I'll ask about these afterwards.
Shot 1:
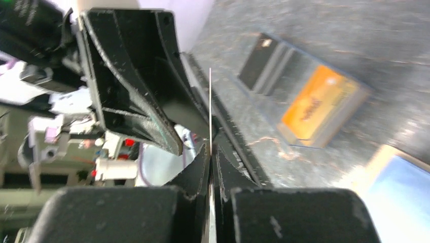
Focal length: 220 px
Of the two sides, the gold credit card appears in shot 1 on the right.
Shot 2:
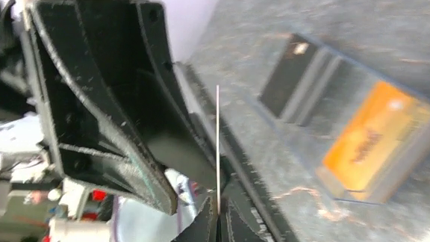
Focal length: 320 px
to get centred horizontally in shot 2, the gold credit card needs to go left.
